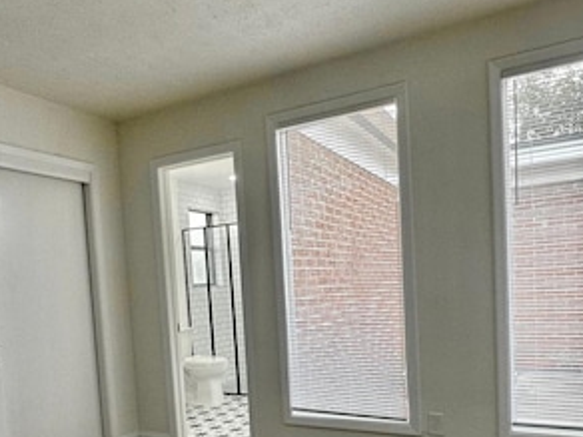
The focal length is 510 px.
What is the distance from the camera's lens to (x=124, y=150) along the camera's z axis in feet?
13.0

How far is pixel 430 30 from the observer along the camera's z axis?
305cm

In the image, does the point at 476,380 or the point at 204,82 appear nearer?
the point at 476,380

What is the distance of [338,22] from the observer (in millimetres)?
2873

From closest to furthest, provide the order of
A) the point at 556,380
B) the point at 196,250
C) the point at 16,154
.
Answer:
the point at 556,380
the point at 16,154
the point at 196,250

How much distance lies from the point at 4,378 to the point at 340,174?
2.39 meters

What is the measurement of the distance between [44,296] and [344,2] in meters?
2.45

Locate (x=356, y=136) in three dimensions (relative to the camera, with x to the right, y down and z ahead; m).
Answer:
(0.37, -0.44, 3.26)

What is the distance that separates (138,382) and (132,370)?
4.1 inches

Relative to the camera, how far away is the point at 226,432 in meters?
4.20

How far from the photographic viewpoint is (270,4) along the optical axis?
2638 mm

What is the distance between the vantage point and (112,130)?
3.99 m

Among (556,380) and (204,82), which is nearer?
(556,380)

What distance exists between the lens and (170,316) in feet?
12.2

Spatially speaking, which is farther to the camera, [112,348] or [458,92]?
[112,348]

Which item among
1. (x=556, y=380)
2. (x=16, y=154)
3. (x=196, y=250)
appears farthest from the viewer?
(x=196, y=250)

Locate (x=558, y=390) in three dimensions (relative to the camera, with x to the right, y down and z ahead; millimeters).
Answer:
(1373, 906, 2612)

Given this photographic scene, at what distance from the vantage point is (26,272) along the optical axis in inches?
124

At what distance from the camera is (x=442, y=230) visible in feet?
9.56

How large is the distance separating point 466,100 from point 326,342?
5.17ft

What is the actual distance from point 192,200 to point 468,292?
3.81 meters

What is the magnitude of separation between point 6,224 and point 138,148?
3.76 ft

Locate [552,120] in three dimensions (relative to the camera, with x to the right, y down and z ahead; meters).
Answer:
(1.28, -0.44, 2.79)
